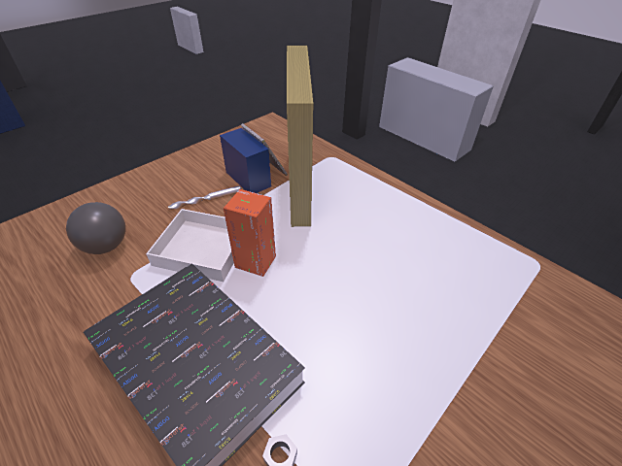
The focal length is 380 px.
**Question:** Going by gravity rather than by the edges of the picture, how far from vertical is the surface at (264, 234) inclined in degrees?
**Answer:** 0

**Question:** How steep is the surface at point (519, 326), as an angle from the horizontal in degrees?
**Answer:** 0

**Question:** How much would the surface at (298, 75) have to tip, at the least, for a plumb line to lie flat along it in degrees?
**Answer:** 90

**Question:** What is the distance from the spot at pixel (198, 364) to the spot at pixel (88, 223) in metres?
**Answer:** 0.231

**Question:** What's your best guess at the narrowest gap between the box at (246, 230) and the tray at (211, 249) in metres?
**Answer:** 0.004

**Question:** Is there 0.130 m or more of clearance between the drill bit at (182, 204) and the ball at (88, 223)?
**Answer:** no

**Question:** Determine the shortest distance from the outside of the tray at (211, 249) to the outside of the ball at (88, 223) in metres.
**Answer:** 0.044

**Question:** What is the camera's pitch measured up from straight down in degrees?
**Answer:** 46

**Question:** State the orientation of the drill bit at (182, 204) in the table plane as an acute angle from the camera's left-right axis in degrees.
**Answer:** 25

